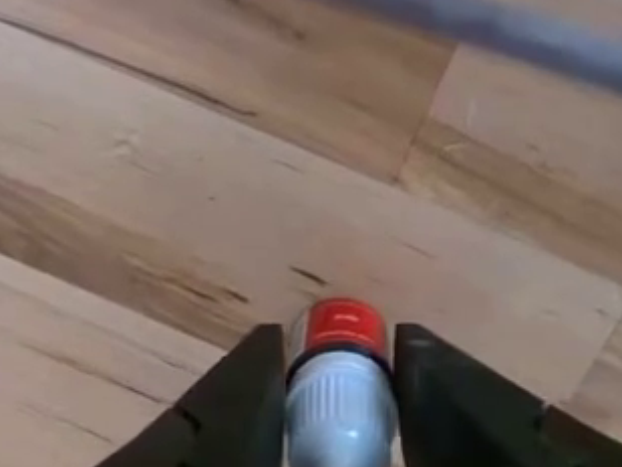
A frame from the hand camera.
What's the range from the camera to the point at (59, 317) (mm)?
I'd say 133mm.
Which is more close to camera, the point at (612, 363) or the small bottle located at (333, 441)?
It's the small bottle located at (333, 441).
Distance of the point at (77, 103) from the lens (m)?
Approximately 0.121m.
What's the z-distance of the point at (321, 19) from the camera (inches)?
Depth: 4.5in.
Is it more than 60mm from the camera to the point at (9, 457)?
Yes.
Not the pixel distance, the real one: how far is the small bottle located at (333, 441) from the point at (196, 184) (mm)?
Approximately 58mm.
